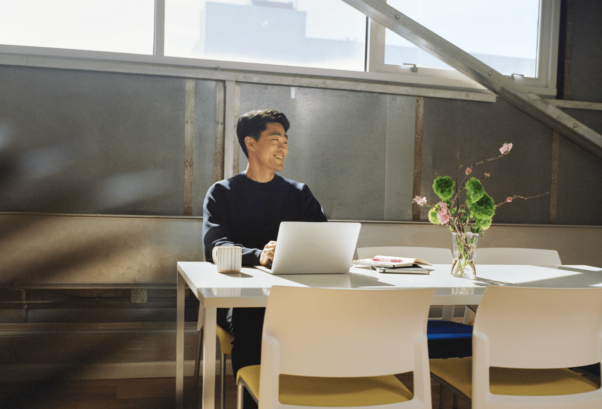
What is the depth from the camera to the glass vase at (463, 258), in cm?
184.0
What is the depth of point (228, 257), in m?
1.67
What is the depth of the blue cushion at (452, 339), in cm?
209.8
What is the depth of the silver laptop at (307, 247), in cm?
165.6
